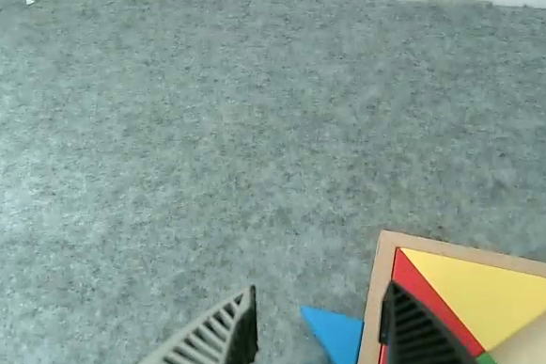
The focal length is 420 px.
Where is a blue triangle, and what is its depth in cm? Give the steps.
Pixel: (339, 340)
Endpoints: (324, 348), (362, 325)
Span in the image = sqrt((362 - 324)^2 + (348 - 325)^2) = 44 px
True span: about 2.3 cm
Distance from the camera = focal length * true span / span in the image = 420 * 2.3 / 44 = 22.0 cm
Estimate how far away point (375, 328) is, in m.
0.215
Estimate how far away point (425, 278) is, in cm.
22.8
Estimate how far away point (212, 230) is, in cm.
25.6
